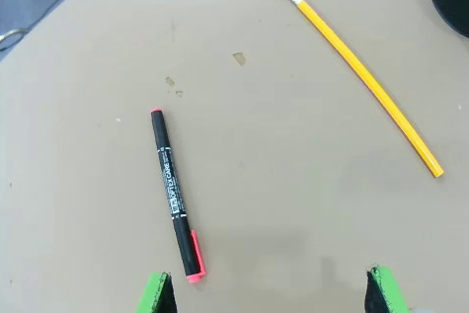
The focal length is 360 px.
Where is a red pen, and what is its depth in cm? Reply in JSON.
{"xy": [175, 198], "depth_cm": 25.3}
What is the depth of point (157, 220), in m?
0.26
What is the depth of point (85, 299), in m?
0.27
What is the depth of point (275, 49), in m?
0.26
